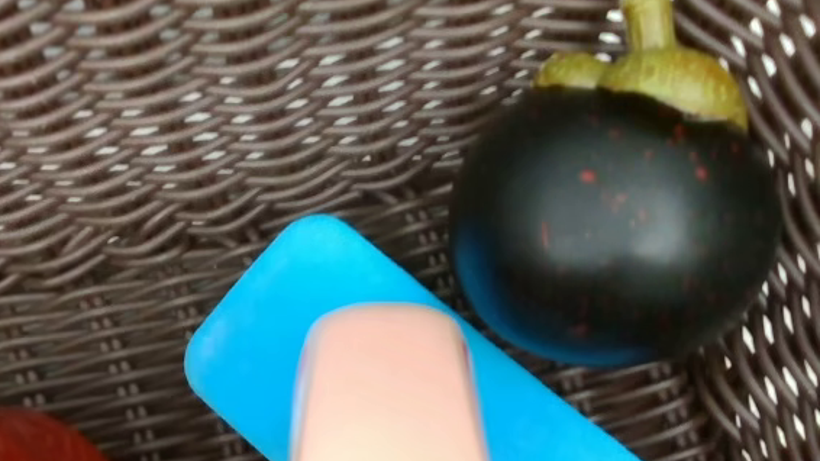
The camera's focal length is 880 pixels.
Relative to the camera, the blue eraser sits at a depth of 8 inches.
In this image, the depth of the dark mangosteen is roughly 6 inches.
